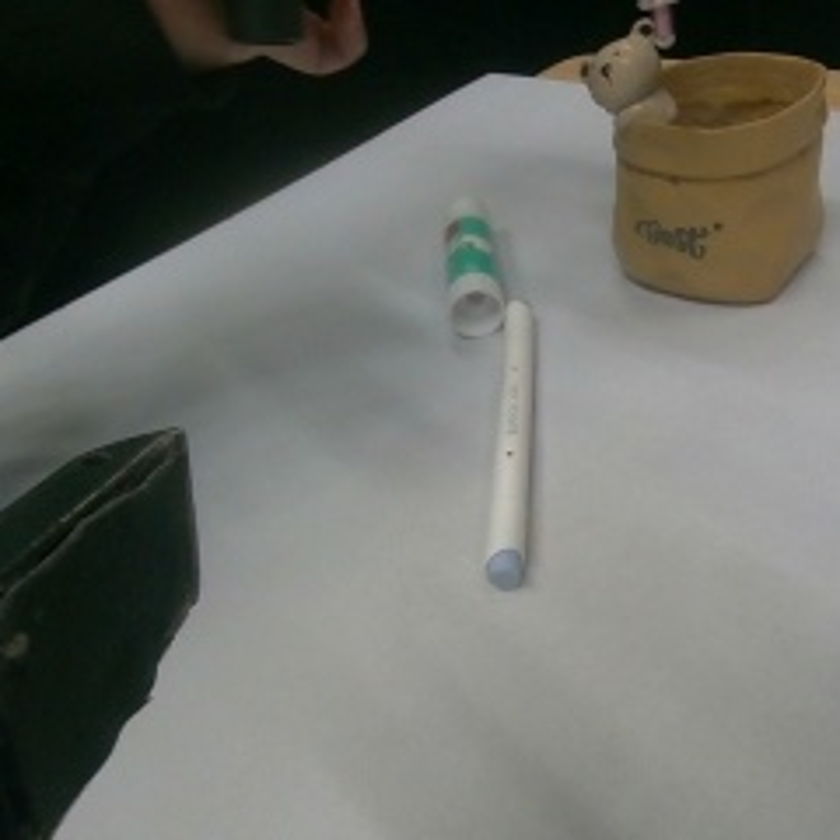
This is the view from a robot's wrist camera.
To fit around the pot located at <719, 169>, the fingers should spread 7 centimetres.
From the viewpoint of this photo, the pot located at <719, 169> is 27 centimetres away.
